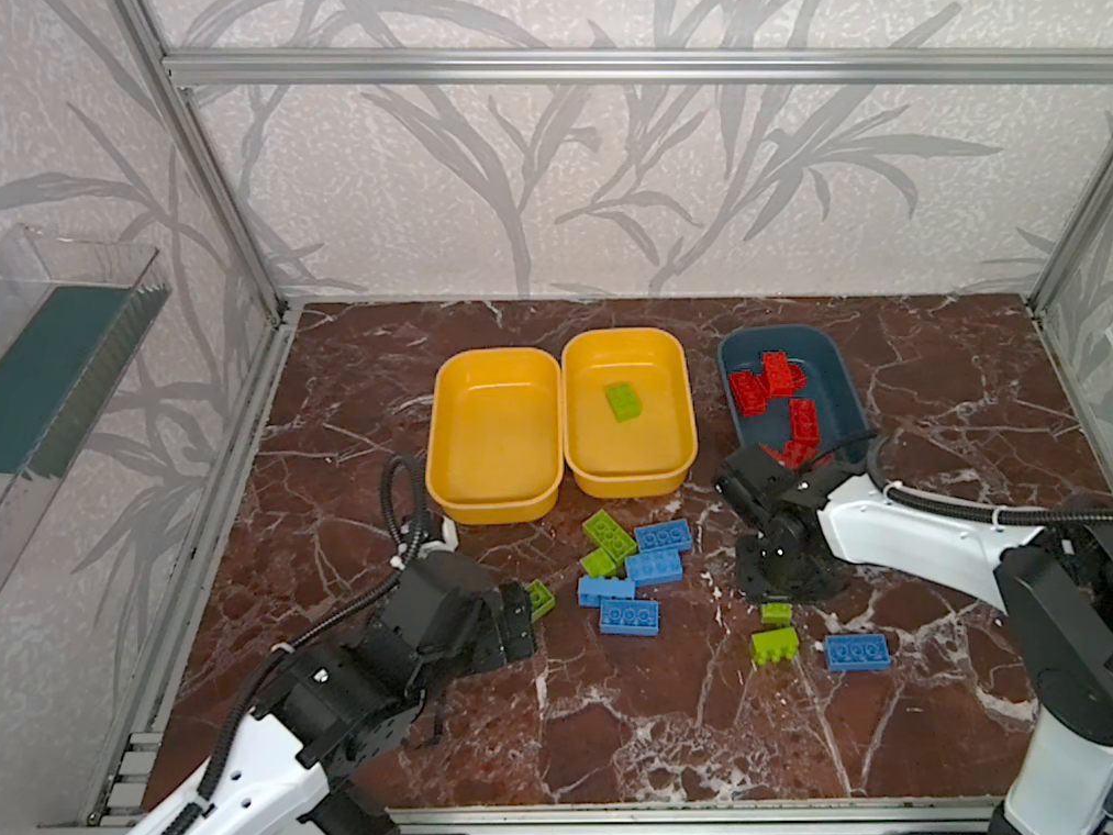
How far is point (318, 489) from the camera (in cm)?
102.7
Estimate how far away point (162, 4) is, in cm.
91.0
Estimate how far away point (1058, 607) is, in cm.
48.4
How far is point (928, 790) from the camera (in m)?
0.804
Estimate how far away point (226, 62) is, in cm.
94.8
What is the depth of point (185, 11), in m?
0.922
